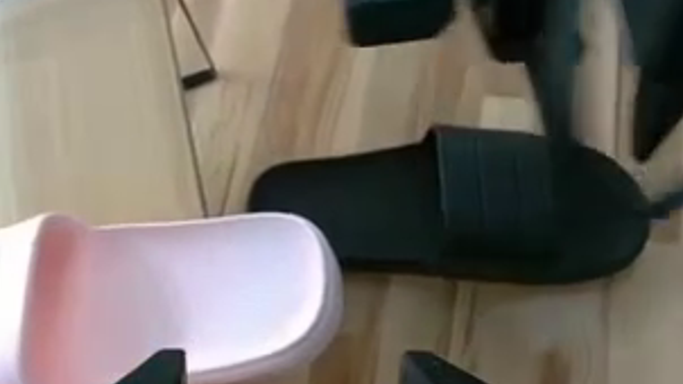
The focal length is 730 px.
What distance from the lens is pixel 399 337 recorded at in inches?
19.77

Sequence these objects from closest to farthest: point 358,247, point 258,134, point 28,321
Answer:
point 28,321, point 358,247, point 258,134

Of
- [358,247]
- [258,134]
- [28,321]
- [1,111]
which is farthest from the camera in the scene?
[258,134]

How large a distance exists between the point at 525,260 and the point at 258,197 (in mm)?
193

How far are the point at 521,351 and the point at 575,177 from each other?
0.120m

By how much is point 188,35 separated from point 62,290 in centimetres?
34.5

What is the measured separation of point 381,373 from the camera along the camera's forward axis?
49.2 centimetres

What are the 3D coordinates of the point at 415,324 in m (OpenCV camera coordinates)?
(0.049, 0.091, 0.505)

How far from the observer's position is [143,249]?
0.359 meters

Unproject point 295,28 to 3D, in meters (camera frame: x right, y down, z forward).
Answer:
(-0.041, -0.136, 0.628)

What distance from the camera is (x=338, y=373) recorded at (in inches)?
19.47

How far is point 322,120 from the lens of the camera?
58.3cm

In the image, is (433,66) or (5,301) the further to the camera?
(433,66)

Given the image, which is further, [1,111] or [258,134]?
[258,134]

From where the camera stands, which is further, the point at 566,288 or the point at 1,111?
the point at 566,288

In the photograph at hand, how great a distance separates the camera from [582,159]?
523 mm

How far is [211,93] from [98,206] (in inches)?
8.77

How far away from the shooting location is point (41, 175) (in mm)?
419

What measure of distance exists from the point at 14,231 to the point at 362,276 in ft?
0.837

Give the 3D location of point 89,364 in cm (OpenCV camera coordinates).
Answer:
(-12.0, 8.2, 33.1)

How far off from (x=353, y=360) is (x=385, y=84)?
219 millimetres

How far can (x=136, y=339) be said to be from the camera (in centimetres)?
33.5

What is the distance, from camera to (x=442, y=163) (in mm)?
486
